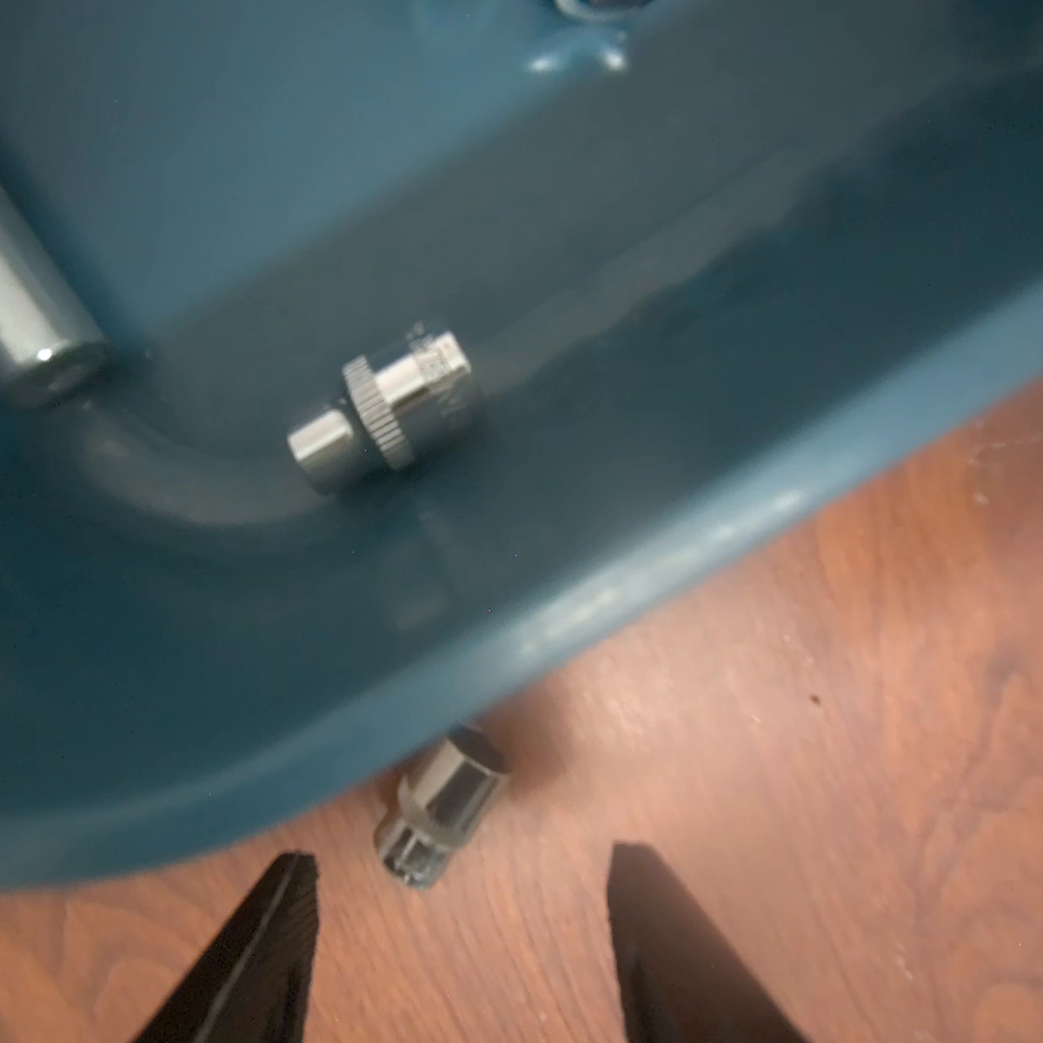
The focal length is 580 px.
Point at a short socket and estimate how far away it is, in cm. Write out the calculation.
Pixel: (449, 791)
Edges: (402, 777), (474, 831)
Size in pixels = √((474 - 402)² + (831 - 777)²) = 90 px
Physical size ≈ 1.5 cm
Distance from the camera = focal length × physical size / size in pixels = 580 × 1.5 / 90 = 9.7 cm
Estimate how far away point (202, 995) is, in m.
0.064
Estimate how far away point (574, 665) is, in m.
0.113
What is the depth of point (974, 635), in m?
0.116
